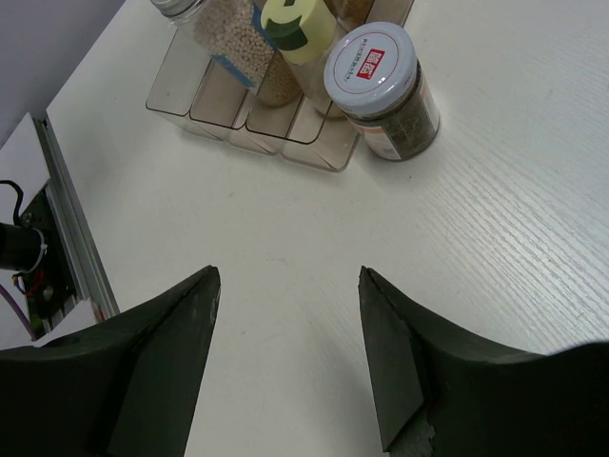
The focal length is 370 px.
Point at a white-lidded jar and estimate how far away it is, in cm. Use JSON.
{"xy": [375, 81], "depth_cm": 23.3}
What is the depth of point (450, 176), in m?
0.293
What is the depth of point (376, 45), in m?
0.238
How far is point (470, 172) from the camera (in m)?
0.286
